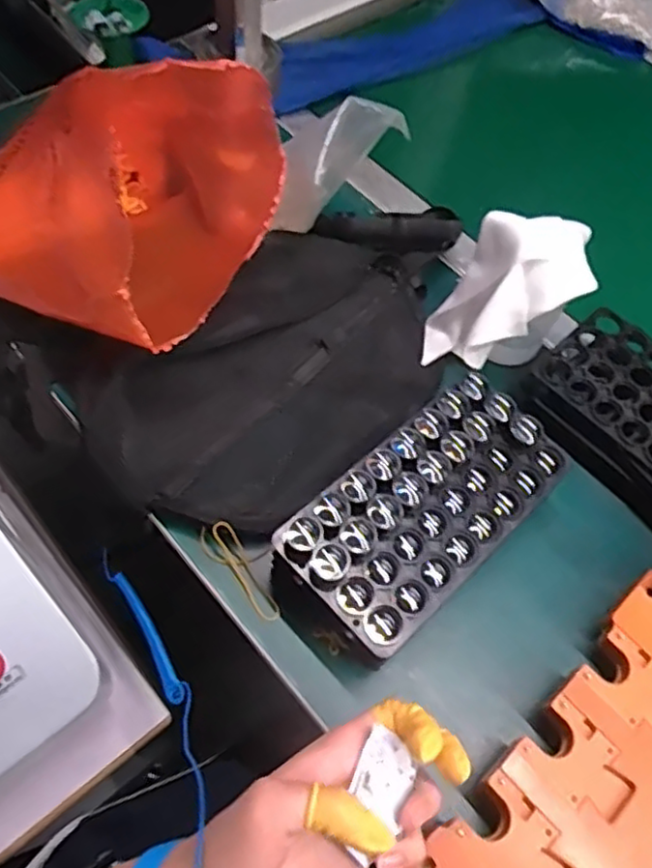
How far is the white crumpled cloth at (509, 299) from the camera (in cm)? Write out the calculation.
Edge pixels: (559, 217), (474, 369)
Physical size ≈ 13.3 cm
Apparent size = sqrt((559 - 474)^2 + (369 - 217)^2) = 174 px
Focal length ≈ 670 px
Distance from the camera = focal length * physical size / apparent size = 670 * 13.3 / 174 = 51.2 cm
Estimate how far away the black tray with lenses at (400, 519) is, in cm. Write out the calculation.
Edge pixels: (520, 409), (303, 628)
Physical size ≈ 20.9 cm
Apparent size = sqrt((520 - 303)^2 + (628 - 409)^2) = 308 px
Distance from the camera = focal length * physical size / apparent size = 670 * 20.9 / 308 = 45.5 cm
